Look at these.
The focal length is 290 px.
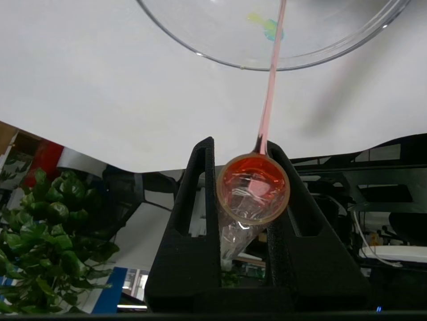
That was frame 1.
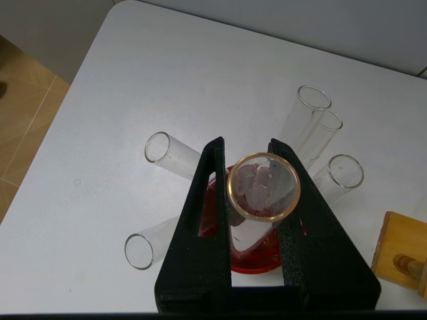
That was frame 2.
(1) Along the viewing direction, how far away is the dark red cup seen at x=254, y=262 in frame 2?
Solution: 8.5 inches
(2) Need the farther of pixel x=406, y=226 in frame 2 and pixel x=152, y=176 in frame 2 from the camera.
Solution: pixel x=152, y=176 in frame 2
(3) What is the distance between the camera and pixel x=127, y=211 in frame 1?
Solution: 80.4 inches
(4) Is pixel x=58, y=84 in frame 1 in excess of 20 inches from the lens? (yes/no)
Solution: no
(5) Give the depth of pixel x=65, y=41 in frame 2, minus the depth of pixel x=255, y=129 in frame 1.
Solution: 13.7 inches
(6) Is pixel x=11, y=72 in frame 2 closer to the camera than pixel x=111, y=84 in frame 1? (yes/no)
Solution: no
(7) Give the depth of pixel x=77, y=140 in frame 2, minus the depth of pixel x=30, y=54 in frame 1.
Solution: 4.9 inches
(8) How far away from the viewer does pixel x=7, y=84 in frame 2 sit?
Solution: 52.0 inches
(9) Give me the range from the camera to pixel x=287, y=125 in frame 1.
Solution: 9.9 inches
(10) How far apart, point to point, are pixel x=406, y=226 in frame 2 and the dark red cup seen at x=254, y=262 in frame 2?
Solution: 6.6 inches
